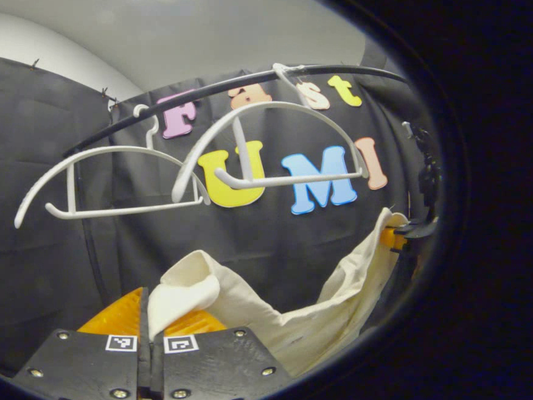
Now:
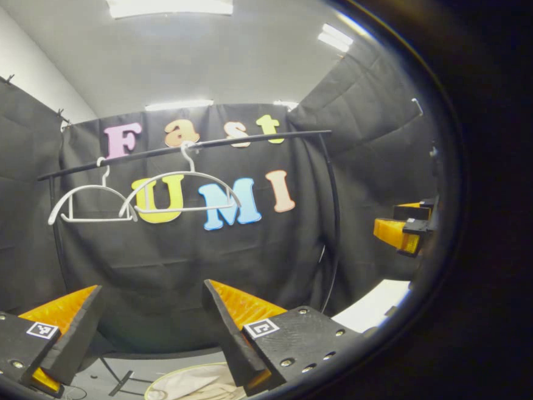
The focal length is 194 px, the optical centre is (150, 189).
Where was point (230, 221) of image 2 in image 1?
[322, 203]
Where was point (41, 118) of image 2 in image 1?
[81, 98]
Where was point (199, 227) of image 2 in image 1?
[284, 211]
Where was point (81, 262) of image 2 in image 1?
[139, 259]
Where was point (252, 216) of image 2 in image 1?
[347, 195]
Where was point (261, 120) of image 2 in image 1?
[332, 81]
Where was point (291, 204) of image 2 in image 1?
[383, 180]
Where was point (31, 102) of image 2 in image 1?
[67, 83]
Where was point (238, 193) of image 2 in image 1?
[329, 166]
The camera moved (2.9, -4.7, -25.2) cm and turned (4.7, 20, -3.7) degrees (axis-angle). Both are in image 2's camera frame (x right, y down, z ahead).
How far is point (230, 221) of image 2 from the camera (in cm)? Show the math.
In image 1: (322, 203)
Lens distortion: too large to triangulate
Depth by eye ~ 101.2 cm
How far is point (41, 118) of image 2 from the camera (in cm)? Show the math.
In image 1: (81, 98)
Lens distortion: too large to triangulate
Depth by eye ~ 123.4 cm
